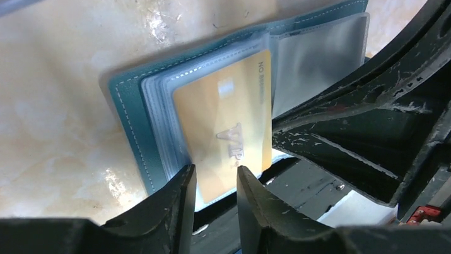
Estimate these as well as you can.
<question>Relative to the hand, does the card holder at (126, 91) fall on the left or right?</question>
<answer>left</answer>
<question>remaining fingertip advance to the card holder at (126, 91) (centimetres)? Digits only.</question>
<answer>0.7</answer>
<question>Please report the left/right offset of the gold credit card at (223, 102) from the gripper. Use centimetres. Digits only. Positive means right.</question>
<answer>0.5</answer>
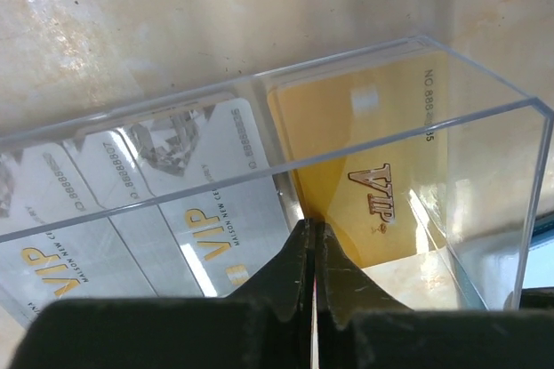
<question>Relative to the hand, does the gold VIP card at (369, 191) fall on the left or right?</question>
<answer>right</answer>
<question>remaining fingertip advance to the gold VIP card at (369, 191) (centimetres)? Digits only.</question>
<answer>0.8</answer>
